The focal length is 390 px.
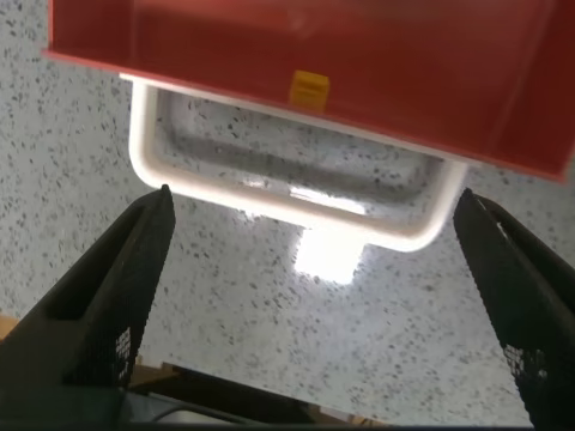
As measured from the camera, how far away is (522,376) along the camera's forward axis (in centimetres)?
8.9

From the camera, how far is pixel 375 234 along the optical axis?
18.0 centimetres

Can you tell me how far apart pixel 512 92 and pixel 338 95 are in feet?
0.270

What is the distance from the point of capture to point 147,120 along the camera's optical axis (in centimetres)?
17.7

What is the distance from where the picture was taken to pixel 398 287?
0.753 ft

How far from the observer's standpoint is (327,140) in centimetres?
20.5

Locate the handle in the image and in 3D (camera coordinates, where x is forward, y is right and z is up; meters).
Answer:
[385, 228], at (0.181, 0.045, -0.006)

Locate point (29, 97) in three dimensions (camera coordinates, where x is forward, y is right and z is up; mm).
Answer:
(214, -144, 66)

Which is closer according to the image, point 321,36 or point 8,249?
point 321,36

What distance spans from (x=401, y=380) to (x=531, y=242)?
18.6 centimetres

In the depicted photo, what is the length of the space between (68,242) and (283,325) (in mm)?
145

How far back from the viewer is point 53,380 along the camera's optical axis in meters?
0.063

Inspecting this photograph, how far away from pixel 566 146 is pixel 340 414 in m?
0.219

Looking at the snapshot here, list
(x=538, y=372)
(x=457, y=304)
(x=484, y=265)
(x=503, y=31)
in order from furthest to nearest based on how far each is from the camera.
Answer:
(x=457, y=304) → (x=503, y=31) → (x=484, y=265) → (x=538, y=372)

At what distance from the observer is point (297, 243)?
227mm

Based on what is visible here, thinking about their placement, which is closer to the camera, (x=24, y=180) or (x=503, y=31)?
(x=503, y=31)

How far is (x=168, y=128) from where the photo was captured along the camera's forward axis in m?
0.212

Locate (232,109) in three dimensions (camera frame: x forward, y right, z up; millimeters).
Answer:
(205, -29, 56)
